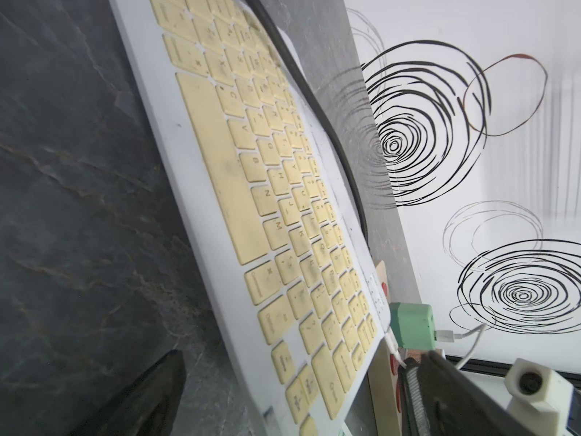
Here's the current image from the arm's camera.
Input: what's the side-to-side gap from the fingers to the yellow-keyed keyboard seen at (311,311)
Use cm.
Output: Right: 0.4 cm
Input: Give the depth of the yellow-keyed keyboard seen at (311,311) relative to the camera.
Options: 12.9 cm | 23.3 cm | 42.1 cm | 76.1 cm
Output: 12.9 cm
